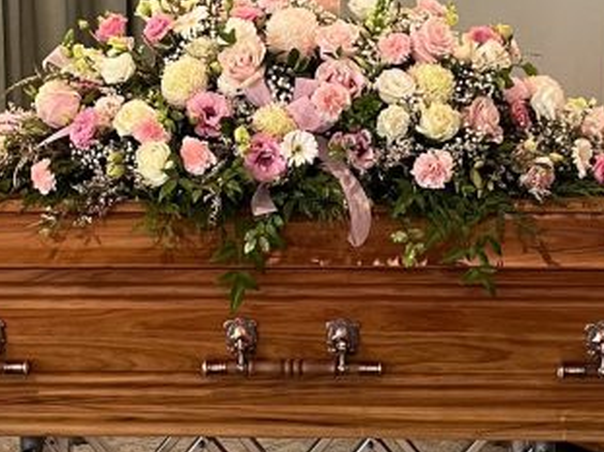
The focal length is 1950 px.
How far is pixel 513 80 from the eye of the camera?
288cm

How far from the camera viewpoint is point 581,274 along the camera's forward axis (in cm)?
265

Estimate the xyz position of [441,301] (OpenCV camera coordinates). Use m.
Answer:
(0.19, 0.10, 2.67)

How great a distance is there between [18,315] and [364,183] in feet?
1.67

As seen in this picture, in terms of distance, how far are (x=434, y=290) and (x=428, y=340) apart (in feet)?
0.24

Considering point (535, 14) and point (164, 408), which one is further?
point (535, 14)

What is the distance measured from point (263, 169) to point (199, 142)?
0.09m

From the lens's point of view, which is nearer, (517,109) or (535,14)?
(517,109)

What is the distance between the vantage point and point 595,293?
266 centimetres

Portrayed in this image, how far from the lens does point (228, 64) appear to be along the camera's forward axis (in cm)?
267

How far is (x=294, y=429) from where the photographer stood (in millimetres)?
2682

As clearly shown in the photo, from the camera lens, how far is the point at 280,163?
262 centimetres

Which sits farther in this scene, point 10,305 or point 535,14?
point 535,14

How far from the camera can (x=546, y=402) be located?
268 centimetres

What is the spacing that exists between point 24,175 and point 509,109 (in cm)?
69

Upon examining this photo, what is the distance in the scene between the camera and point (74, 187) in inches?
107

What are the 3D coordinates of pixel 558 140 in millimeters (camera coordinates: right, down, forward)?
(362, -120, 2774)

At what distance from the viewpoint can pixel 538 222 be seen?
8.74 ft

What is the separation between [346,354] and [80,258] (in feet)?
1.27

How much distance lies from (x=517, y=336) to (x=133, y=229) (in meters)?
0.55

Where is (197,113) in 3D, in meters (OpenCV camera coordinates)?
(-0.14, -0.15, 2.65)
